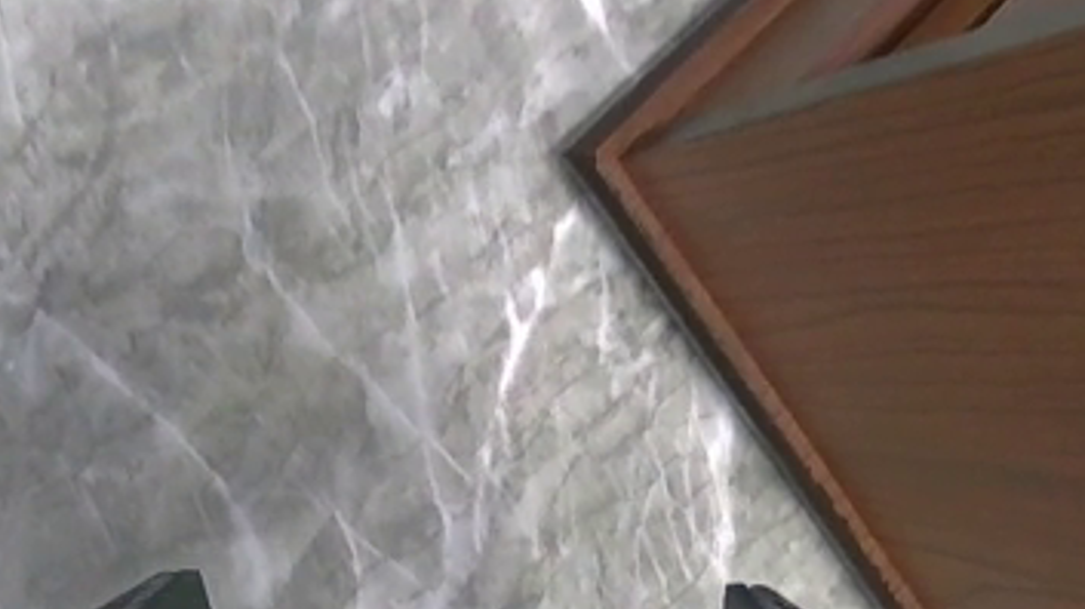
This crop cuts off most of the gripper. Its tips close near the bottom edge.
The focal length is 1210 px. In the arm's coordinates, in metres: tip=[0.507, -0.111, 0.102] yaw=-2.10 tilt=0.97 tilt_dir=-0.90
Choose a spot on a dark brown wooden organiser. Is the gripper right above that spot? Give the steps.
Dark brown wooden organiser: at (994, 186)
Going straight down, the gripper lands at: (270, 553)
Offset right in the picture ~ 0.080 m
Offset up in the picture ~ 0.058 m
Picture right, in the arm's axes = (cos(yaw), sin(yaw)) = (cos(-2.10), sin(-2.10)) = (-0.505, -0.863)
Picture up, in the arm's axes = (-sin(yaw), cos(yaw)) = (0.863, -0.505)
Move = offset right * picture right + offset up * picture up = 0.080 * (-0.505, -0.863) + 0.058 * (0.863, -0.505) = (0.010, -0.098) m
New position = tip + move = (0.507, -0.111) + (0.010, -0.098) = (0.517, -0.209) m
Length of the move = sqrt(0.010**2 + (-0.098)**2) = 0.099 m
Lined up (within 0.02 m)? 0.099 >= 0.02, so no
